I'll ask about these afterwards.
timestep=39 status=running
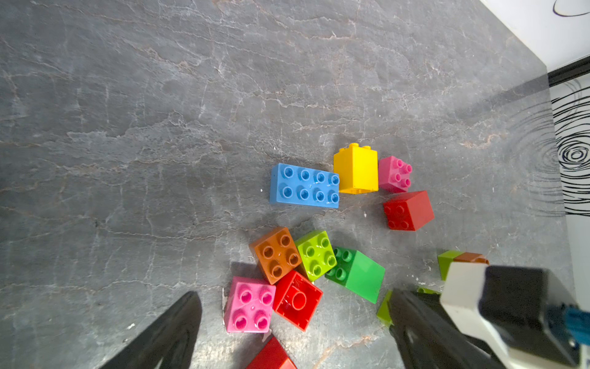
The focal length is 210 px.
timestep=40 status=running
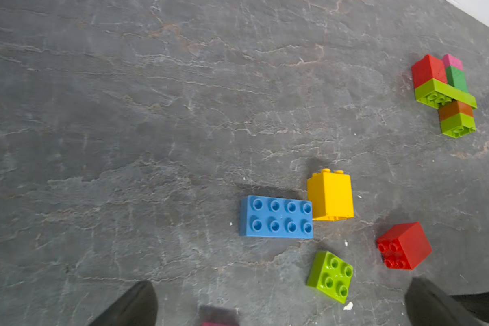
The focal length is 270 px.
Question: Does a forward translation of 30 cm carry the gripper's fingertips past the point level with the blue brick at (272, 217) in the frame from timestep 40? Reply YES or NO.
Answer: YES

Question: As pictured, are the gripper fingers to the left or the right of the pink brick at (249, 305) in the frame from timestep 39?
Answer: right

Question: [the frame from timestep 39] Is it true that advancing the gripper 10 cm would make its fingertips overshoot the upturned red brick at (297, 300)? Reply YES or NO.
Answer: YES

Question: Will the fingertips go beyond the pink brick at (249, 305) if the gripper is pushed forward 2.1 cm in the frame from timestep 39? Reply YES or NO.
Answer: NO

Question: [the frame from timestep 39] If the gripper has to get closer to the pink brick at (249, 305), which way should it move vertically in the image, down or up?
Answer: down

